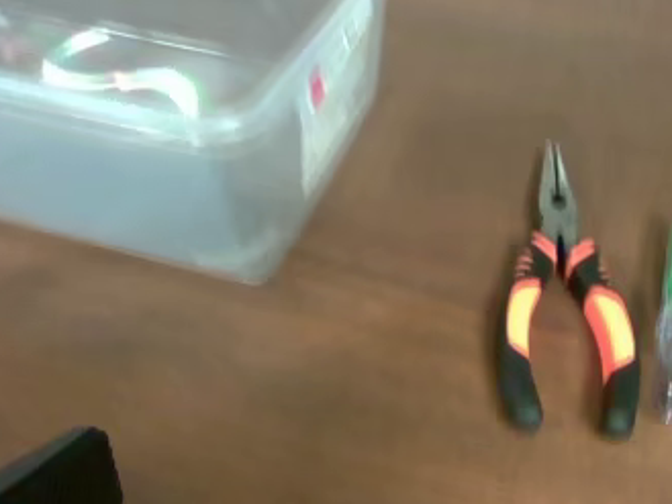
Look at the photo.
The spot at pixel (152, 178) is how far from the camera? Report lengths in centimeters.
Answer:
I'd say 25.6 centimeters.
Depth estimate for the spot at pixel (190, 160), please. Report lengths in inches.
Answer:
The camera is 9.4 inches from the spot at pixel (190, 160).
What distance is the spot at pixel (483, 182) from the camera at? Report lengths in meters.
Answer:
The camera is 0.341 meters from the spot at pixel (483, 182).
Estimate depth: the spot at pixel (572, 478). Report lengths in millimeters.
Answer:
237 millimeters.
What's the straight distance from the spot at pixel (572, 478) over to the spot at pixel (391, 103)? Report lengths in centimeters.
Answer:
Around 23.6 centimeters.
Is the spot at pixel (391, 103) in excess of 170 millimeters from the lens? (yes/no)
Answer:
Yes.
